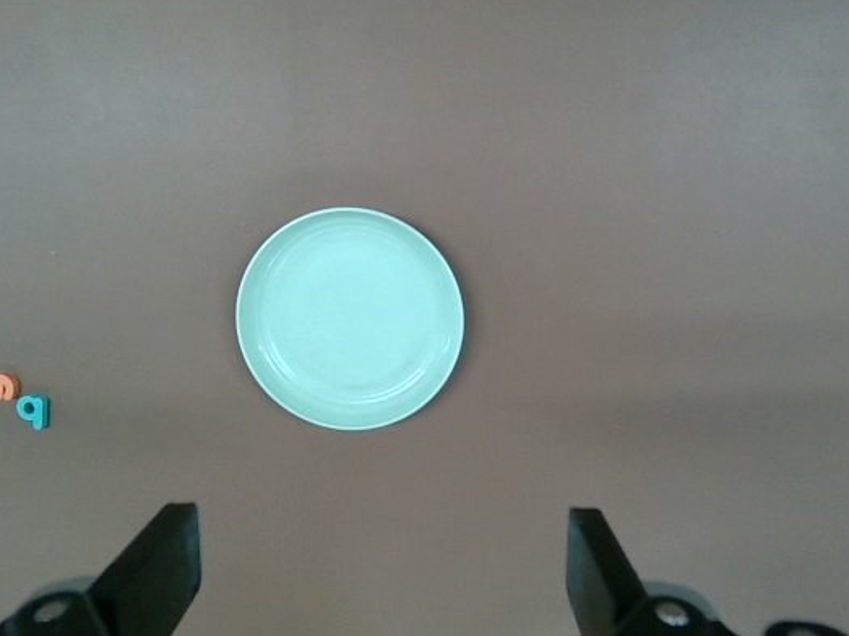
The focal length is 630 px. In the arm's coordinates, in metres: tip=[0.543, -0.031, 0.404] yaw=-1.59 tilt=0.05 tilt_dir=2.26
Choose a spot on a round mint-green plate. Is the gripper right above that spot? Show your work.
Round mint-green plate: at (349, 305)
Spot straight below the gripper: (430, 295)
Error right in the image ≈ -0.073 m
Error up in the image ≈ -0.010 m
Image right, in the arm's axes = (cos(yaw), sin(yaw)) = (cos(-1.59), sin(-1.59)) = (-0.019, -1.000)
Image up, in the arm's axes = (-sin(yaw), cos(yaw)) = (1.000, -0.019)
Move = error right × image right + error up × image up = -0.073 × (-0.019, -1.000) + (-0.010) × (1.000, -0.019) = (-0.009, 0.073) m
New position = tip + move = (0.543, -0.031) + (-0.009, 0.073) = (0.534, 0.042) m
Distance to move = √((-0.009)² + 0.073²) = 0.074 m
Lined up (within 0.02 m)? 0.074 ≥ 0.02, so no
